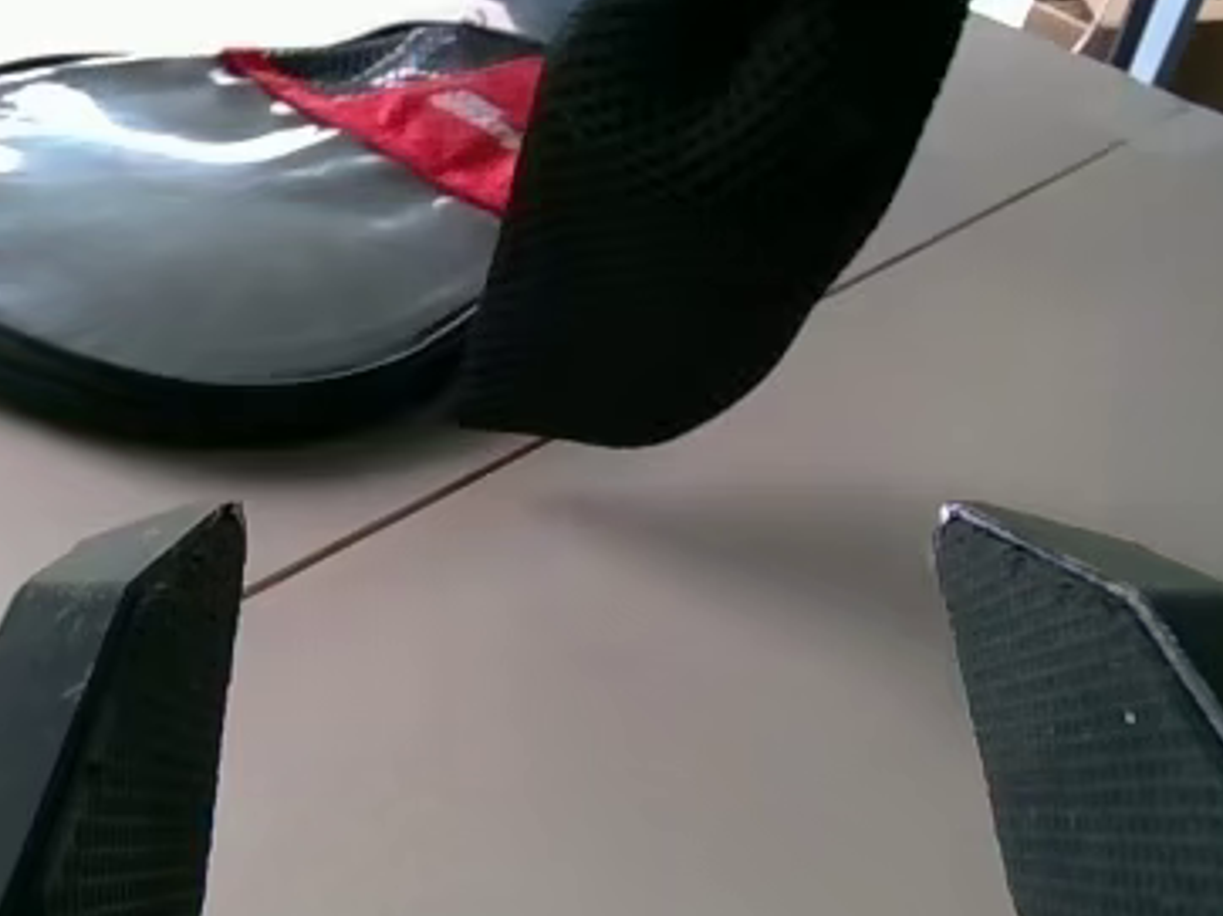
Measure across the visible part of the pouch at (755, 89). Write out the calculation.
Physical size ≈ 5.9 cm
Endpoints: (577, 15), (911, 155)
Size in the image = √((911 − 577)² + (155 − 15)²) = 362 px
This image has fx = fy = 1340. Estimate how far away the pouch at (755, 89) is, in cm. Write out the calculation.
Depth = focal length × physical size / size in the image = 1340 × 5.9 / 362 = 21.8 cm
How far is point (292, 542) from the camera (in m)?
0.280
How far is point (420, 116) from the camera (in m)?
0.394
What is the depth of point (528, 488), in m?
0.309
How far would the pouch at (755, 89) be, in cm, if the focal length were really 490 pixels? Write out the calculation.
Depth = focal length × physical size / size in the image = 490 × 5.9 / 362 = 8.0 cm
